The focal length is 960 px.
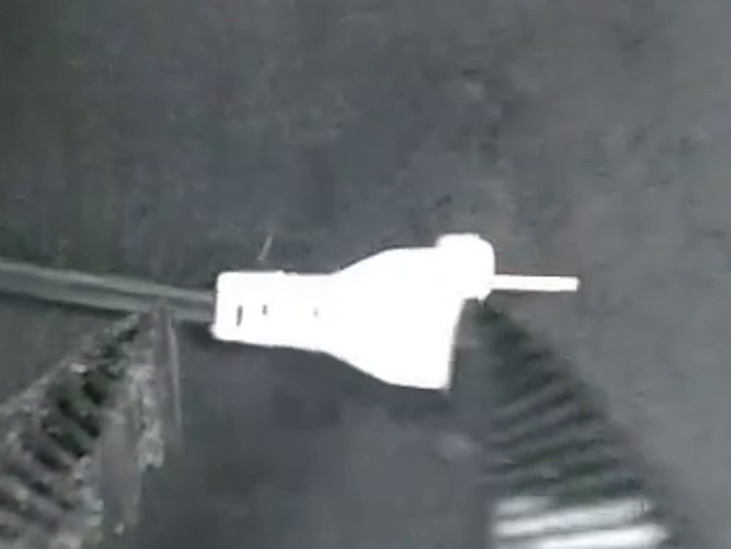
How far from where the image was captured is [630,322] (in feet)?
0.531

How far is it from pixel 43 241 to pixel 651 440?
0.104 m

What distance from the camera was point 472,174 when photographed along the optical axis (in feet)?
0.486

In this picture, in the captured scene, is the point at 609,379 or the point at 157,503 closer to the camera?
the point at 157,503

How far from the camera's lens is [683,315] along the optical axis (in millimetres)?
165

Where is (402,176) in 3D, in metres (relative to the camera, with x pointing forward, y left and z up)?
(0.144, -0.006, 0.015)

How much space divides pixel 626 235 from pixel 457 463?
0.045m

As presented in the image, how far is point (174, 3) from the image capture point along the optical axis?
129 millimetres

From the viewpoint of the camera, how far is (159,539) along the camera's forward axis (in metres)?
0.143

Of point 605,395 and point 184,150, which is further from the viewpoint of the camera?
point 605,395

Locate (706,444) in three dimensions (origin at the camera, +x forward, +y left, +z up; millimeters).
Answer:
(171, -57, -28)

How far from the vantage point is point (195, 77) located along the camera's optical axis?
5.18 inches

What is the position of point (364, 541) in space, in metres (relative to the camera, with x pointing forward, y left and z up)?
(0.154, 0.000, -0.041)

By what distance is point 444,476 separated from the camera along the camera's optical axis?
156 mm

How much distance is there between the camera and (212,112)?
0.133m

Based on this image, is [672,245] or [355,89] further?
[672,245]

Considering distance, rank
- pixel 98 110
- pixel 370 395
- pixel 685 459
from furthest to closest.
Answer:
pixel 685 459 > pixel 370 395 > pixel 98 110

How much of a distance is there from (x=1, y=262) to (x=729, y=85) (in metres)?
0.116

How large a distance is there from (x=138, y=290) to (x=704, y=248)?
9.2 centimetres

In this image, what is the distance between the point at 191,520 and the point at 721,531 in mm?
92

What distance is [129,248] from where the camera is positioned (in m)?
0.133

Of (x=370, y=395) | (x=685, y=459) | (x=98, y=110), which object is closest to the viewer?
(x=98, y=110)

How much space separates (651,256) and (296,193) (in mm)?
60
